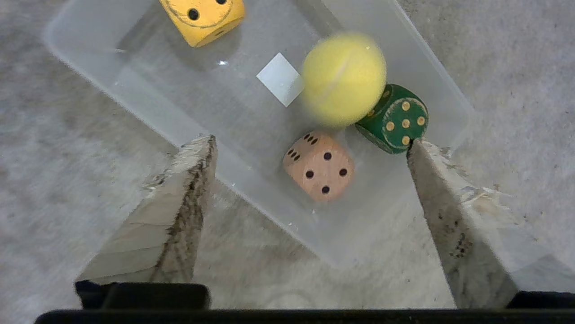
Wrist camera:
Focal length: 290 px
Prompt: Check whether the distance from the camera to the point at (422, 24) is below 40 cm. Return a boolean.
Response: True

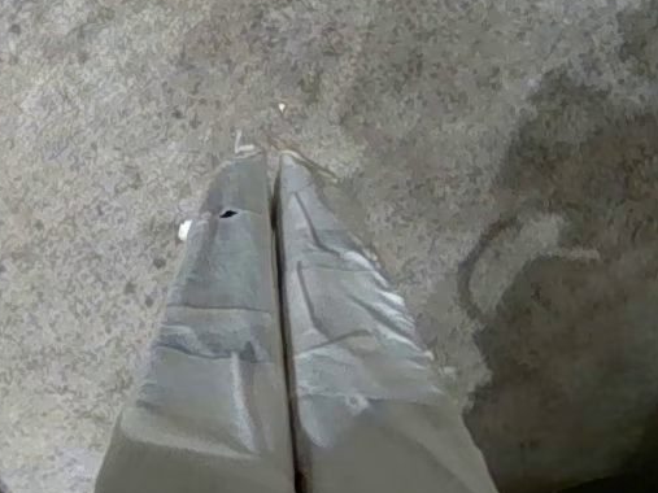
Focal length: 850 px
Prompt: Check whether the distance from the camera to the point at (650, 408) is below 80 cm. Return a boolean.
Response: True

